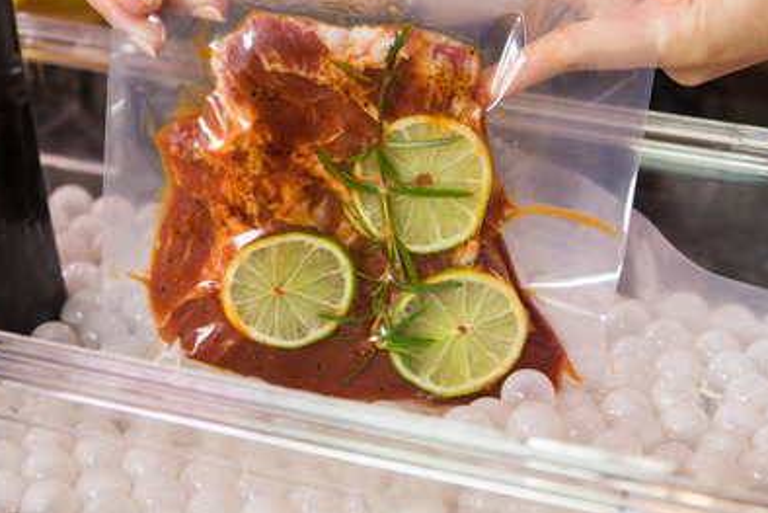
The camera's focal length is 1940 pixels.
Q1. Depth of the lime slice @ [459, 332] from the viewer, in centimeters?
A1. The camera is 70.6 centimeters from the lime slice @ [459, 332].

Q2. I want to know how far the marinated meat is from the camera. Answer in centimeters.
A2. Depth: 70.8 centimeters.

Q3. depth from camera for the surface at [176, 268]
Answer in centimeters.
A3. About 72.2 centimeters from the camera.

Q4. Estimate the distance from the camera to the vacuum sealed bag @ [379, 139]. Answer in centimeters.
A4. Its depth is about 70.0 centimeters.

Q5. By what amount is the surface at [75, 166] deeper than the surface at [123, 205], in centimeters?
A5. About 13.2 centimeters further away.

